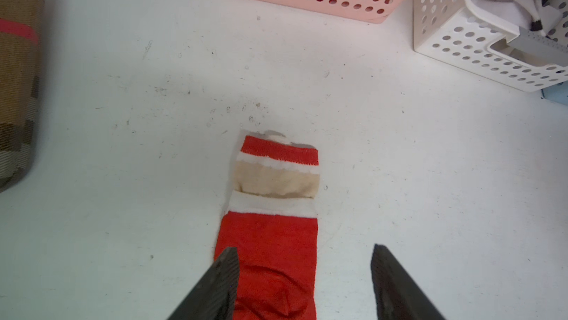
For avoiding the long Santa-face sock, which lateral direction is correct for the gripper?
Right

Relative to the white basket seen at (x=457, y=32), tell me if the long Santa-face sock is right or left in the image.
Left

Moving the white basket seen at (x=457, y=32) toward the long Santa-face sock: up or down, as seen in the picture?
Down

